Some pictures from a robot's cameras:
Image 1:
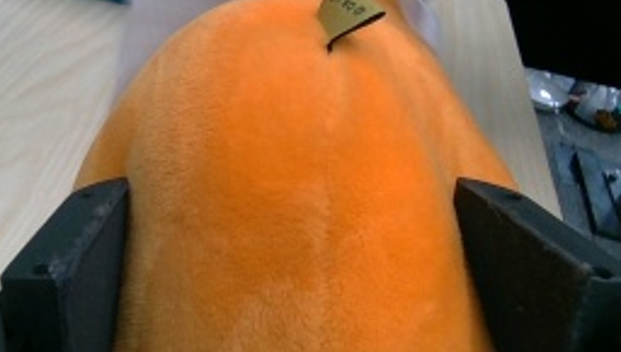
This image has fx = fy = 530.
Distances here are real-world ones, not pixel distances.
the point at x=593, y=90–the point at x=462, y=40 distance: 144.5 cm
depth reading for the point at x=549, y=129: 155.1 cm
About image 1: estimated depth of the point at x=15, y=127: 21.8 cm
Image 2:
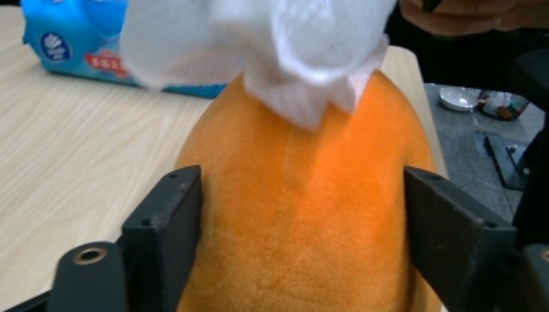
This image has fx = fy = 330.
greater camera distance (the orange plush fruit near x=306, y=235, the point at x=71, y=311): the orange plush fruit near x=306, y=235
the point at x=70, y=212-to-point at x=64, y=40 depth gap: 9.7 cm
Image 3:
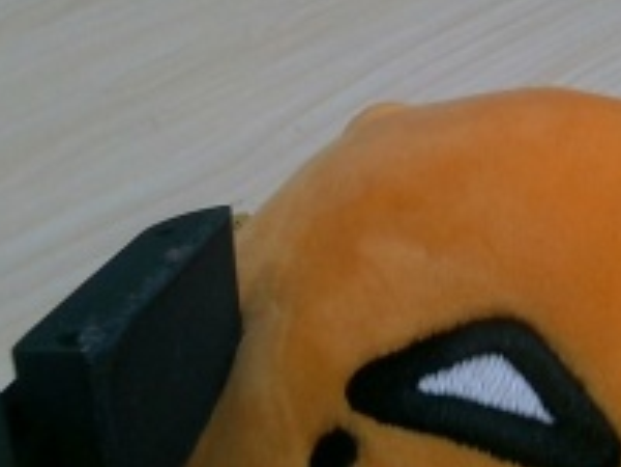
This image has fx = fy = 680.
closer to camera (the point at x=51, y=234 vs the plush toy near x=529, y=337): the plush toy near x=529, y=337
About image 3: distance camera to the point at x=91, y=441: 6.8 cm
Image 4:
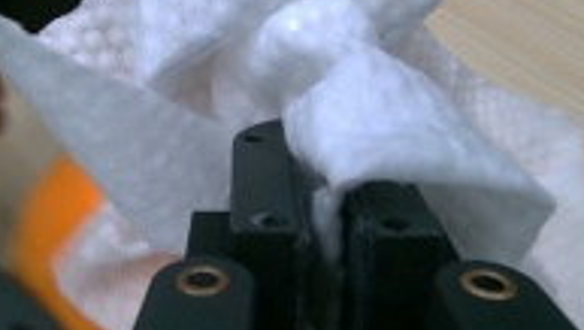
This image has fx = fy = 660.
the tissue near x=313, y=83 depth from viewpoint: 9.6 cm
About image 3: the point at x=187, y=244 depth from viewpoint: 8.6 cm
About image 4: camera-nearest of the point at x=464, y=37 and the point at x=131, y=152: the point at x=131, y=152
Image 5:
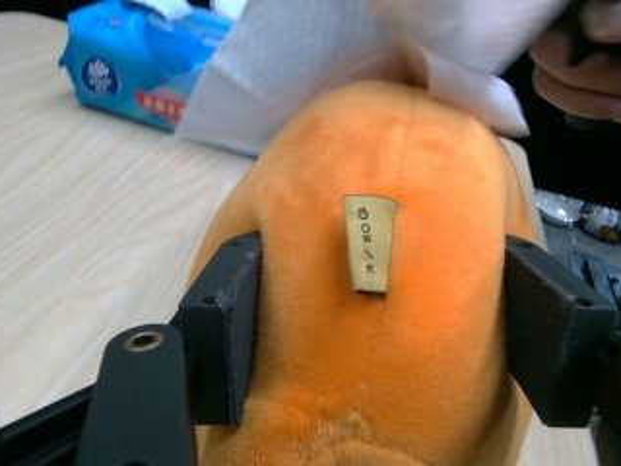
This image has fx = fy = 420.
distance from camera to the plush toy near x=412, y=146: 10.2 cm
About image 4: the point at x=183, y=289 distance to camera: 6.7 cm
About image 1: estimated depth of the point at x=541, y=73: 167.0 cm
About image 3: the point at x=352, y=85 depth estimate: 26.8 cm
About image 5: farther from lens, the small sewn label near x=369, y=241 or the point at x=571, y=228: the point at x=571, y=228
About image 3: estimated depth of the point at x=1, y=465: 6.0 cm
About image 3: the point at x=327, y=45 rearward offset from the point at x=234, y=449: 19.4 cm
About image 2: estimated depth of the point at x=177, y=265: 7.5 cm
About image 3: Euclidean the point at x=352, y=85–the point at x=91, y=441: 21.8 cm
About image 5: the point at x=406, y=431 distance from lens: 7.3 cm
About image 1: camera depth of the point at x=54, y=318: 6.0 cm
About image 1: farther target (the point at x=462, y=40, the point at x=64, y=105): the point at x=462, y=40
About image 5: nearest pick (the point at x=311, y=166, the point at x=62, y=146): the point at x=311, y=166
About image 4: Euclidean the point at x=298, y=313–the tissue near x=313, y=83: 3.5 cm
